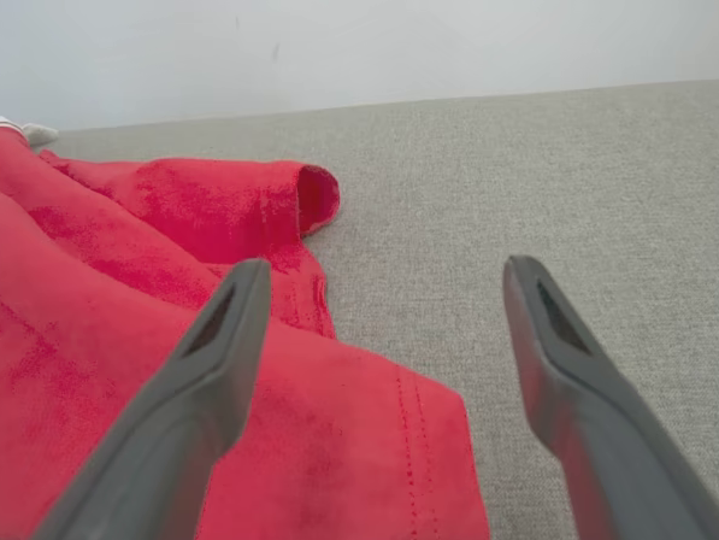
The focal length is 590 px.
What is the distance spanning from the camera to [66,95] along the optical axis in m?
0.682

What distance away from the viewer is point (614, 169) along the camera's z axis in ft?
1.032

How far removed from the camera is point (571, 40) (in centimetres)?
57.6

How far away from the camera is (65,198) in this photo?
286mm

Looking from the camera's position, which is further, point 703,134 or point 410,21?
point 410,21

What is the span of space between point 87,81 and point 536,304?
27.32 inches

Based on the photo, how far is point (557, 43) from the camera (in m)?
0.580

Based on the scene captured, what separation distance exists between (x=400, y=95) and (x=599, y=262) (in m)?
0.426

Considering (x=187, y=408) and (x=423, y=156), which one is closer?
(x=187, y=408)

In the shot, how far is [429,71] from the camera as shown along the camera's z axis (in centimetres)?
61.4

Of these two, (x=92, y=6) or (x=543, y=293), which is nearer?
(x=543, y=293)

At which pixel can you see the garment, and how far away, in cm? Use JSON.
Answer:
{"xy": [31, 358], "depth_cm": 25.0}

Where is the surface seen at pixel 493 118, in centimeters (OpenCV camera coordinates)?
(9.1, -10.3, 39.2)

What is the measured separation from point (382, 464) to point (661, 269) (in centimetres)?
16.3

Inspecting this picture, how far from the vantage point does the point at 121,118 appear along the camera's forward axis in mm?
686

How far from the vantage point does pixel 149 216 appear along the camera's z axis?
10.84 inches

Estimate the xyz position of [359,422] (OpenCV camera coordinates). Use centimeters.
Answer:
(0.0, 4.2, 16.2)

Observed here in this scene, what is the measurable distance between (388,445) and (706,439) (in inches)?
4.33
